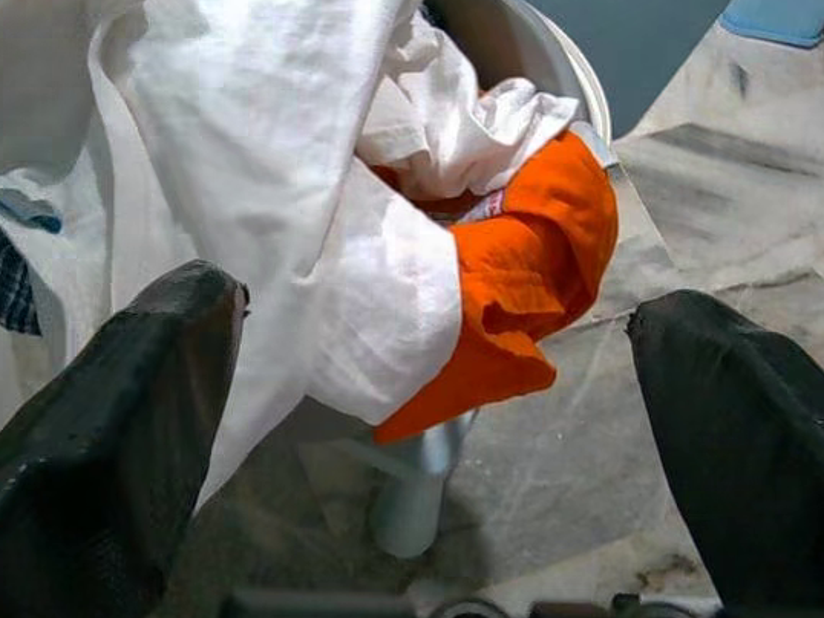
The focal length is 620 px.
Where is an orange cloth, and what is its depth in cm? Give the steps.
Pixel: (532, 269)
Opposite edges: (469, 409), (570, 132)
Size in the image = √((570 - 469)² + (409 - 132)²) = 295 px
Actual size ≈ 15.4 cm
Depth = focal length × actual size / size in the image = 620 × 15.4 / 295 = 32.4 cm
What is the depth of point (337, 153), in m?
0.272
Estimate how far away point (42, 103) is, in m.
0.265
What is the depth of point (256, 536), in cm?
76.4
